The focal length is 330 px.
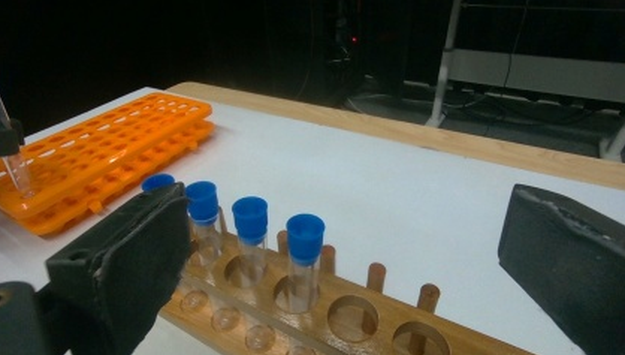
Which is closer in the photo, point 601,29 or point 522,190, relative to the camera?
point 522,190

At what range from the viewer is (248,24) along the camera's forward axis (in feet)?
4.921

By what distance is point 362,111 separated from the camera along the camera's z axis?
76.14 inches

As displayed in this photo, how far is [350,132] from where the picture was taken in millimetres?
456

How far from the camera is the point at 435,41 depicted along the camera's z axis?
77.02 inches

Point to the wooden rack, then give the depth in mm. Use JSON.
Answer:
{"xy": [353, 328], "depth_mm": 163}

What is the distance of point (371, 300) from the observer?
15.3 cm

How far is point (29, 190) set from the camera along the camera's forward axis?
0.965 ft

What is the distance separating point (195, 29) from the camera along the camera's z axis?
1.548m

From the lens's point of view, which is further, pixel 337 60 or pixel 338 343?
pixel 337 60

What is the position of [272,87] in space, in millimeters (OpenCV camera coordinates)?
(-203, -460, 1666)

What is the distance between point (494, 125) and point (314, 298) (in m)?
1.861

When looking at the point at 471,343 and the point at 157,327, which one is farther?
the point at 157,327

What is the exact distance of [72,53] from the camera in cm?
109.1

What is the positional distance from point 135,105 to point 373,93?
1843 millimetres

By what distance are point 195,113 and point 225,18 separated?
1290mm

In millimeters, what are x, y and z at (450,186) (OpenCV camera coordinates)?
(149, 10, 351)

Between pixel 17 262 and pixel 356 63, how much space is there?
1.994 meters
